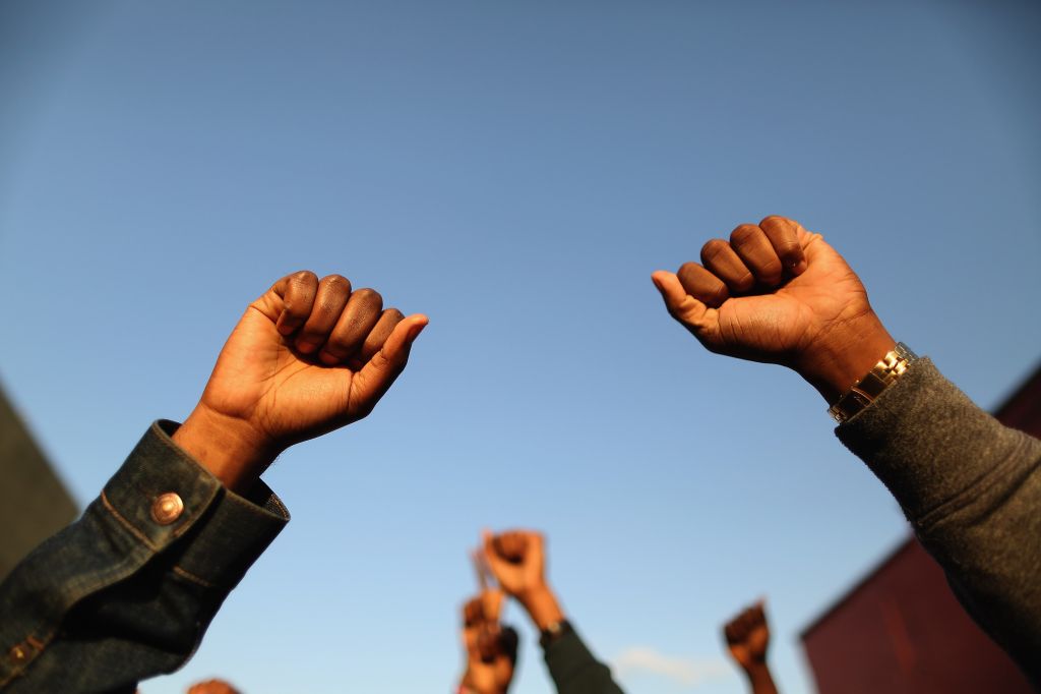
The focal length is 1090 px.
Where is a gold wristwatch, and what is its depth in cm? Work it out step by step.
Position in the image: (873, 383)
Edges: (835, 418), (910, 349)
Apparent size = sqrt((910 - 835)^2 + (418 - 349)^2) = 102 px
Real size: about 7.1 cm
Distance from the camera = focal length * real size / apparent size = 1090 * 7.1 / 102 = 75.9 cm
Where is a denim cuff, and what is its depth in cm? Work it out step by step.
Position in the image: (202, 514)
Edges: (123, 466), (260, 554)
Apparent size = sqrt((260 - 123)^2 + (554 - 466)^2) = 163 px
Real size: about 10.8 cm
Distance from the camera = focal length * real size / apparent size = 1090 * 10.8 / 163 = 72.2 cm
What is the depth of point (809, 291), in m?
0.838
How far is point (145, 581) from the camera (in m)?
0.696
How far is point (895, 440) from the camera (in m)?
0.721
